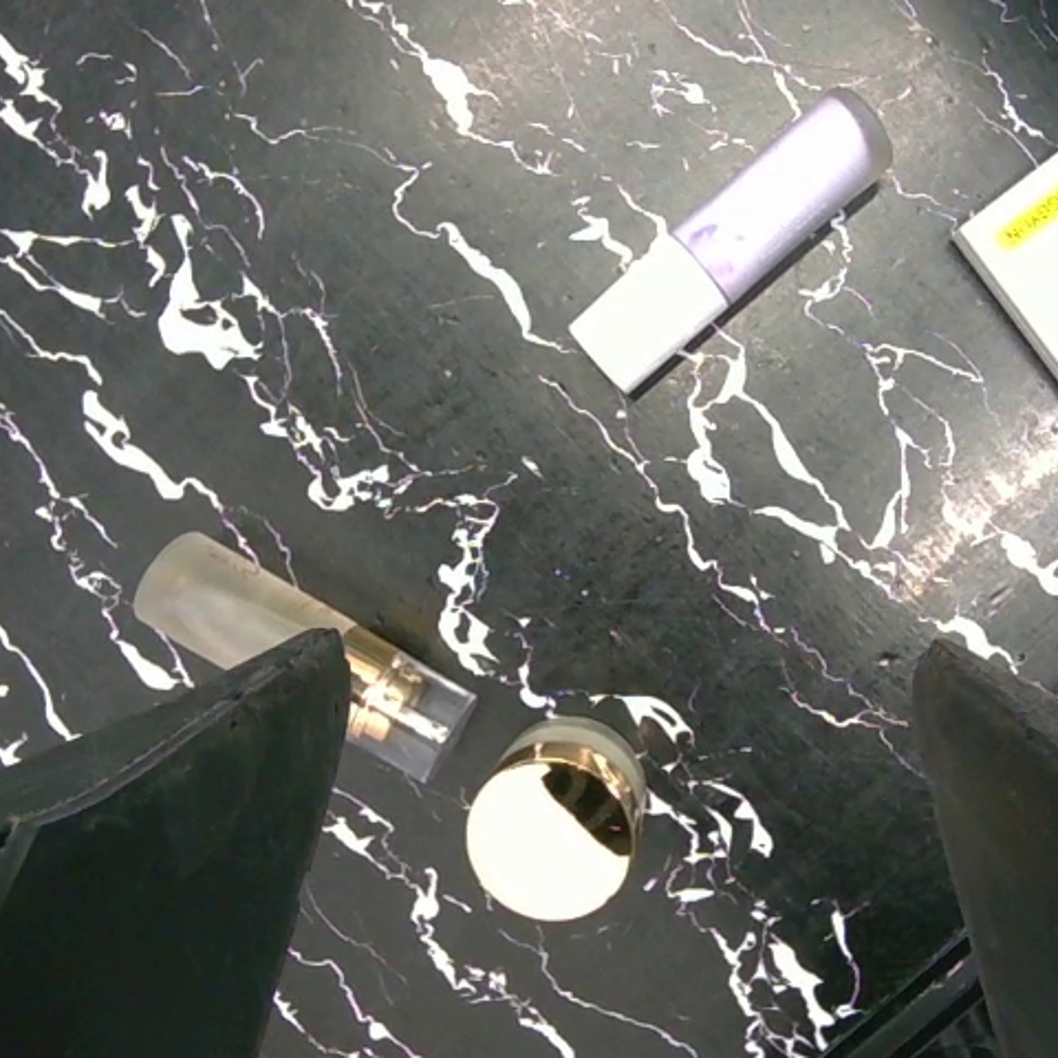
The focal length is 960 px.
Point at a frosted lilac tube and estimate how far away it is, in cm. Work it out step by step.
Pixel: (825, 159)
Endpoints: (593, 360), (876, 115)
Span in pixels = √((876 - 593)² + (360 - 115)²) = 374 px
True span ≈ 11.7 cm
Depth = focal length · true span / span in pixels = 960 · 11.7 / 374 = 30.0 cm
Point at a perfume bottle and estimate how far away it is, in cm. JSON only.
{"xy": [214, 600], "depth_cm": 32.5}
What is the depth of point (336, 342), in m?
0.34
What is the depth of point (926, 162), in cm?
32.1
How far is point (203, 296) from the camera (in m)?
0.34
